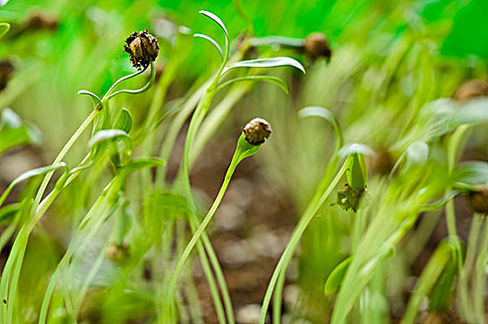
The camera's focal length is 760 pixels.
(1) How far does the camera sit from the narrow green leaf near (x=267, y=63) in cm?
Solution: 11.7 cm
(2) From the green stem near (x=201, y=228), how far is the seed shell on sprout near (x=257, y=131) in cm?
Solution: 1.7 cm
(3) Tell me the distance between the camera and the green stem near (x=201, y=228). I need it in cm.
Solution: 11.4 cm
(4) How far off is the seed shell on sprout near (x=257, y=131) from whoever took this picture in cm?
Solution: 10.9 cm
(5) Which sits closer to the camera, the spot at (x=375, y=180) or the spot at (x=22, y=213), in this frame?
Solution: the spot at (x=22, y=213)
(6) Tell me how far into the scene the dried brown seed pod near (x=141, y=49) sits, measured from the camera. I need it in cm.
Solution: 10.6 cm
